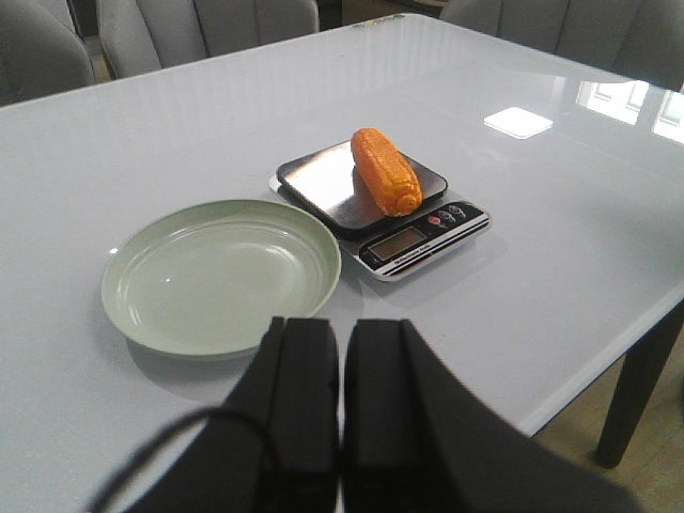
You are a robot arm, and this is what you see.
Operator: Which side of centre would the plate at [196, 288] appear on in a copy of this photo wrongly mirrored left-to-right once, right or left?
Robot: right
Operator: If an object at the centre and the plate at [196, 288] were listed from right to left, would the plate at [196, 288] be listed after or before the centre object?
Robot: after
